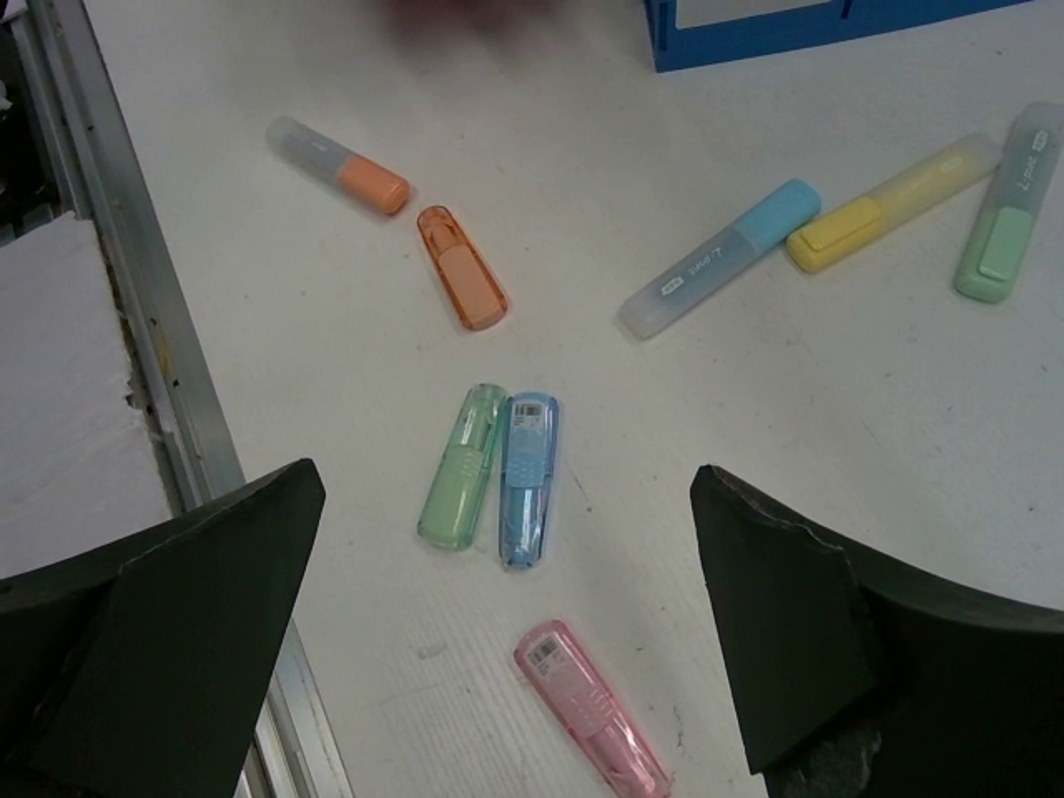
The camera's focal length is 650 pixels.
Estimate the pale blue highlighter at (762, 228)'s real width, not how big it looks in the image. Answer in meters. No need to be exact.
0.02

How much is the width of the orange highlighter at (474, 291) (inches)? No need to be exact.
1

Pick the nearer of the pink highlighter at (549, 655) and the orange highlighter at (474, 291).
pink highlighter

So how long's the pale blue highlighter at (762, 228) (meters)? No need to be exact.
0.12

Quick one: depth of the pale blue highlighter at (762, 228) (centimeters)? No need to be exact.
33

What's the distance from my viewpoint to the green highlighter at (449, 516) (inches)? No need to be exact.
12

